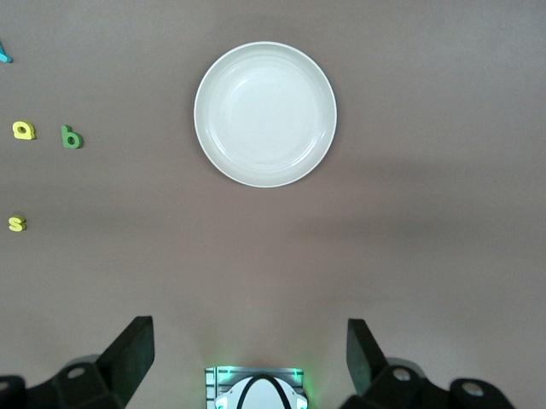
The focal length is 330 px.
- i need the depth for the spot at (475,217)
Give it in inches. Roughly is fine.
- The spot at (475,217) sits about 21 inches away.
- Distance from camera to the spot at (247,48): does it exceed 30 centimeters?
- Yes
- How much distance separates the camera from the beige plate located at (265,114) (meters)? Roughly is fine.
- Its depth is about 0.47 meters.
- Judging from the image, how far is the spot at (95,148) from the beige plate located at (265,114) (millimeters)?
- I get 259 millimeters.
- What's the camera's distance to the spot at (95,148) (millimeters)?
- 491 millimeters.
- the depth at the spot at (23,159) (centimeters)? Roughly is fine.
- About 49 centimeters.
